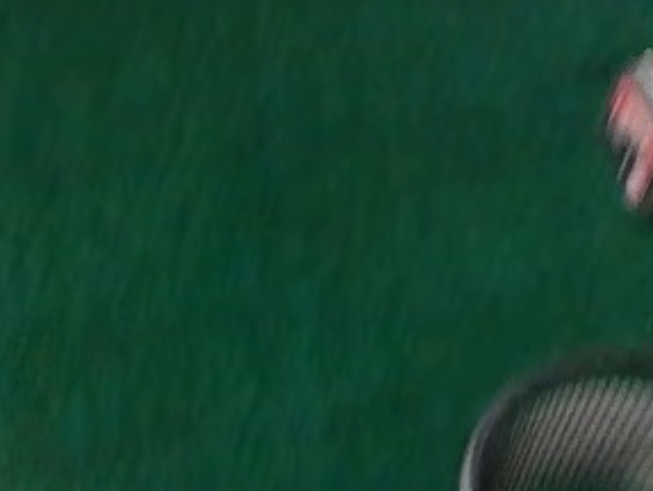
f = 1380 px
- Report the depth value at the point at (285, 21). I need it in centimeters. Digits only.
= 52.1
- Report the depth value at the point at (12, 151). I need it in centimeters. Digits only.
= 47.4
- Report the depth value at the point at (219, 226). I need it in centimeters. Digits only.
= 46.2
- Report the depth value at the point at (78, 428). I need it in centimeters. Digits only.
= 41.3
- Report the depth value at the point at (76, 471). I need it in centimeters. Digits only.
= 40.5
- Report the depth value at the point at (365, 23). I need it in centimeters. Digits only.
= 52.5
